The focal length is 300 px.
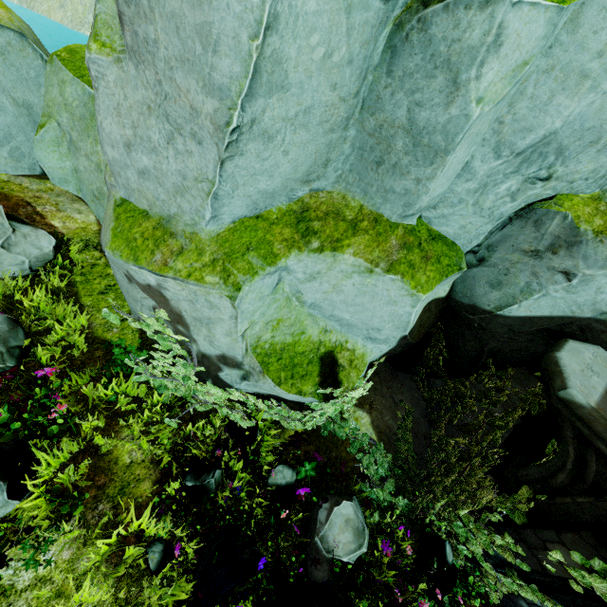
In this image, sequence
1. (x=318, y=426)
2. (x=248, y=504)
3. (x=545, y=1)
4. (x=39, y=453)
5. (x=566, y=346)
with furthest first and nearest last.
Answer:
1. (x=318, y=426)
2. (x=248, y=504)
3. (x=39, y=453)
4. (x=566, y=346)
5. (x=545, y=1)

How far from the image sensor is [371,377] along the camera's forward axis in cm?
608

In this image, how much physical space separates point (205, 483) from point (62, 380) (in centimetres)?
200

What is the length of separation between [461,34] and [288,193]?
194 centimetres

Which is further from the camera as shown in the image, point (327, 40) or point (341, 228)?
point (341, 228)

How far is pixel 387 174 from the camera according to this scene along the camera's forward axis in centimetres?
319

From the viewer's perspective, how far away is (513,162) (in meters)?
3.06

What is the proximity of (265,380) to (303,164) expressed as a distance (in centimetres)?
251

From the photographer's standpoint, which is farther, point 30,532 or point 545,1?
point 30,532

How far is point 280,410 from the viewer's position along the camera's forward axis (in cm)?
410

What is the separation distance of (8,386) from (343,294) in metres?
4.15

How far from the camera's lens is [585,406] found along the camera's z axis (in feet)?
8.25

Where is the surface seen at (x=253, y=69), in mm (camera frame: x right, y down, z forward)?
(-356, -1673, 2172)

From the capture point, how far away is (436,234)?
3750 millimetres

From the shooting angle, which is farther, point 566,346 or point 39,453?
point 39,453

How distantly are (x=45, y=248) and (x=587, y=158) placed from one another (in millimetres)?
6588

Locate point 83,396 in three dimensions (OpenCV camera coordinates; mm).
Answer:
(-2839, 1208, 3924)

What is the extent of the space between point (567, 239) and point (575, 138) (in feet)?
3.10

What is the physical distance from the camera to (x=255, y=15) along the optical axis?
1.94 m

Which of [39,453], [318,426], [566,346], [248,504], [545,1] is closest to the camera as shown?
[545,1]

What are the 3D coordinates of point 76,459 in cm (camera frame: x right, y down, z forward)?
(-262, 180, 350)

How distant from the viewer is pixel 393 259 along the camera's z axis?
3416 millimetres

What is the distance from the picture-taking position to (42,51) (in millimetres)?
5105
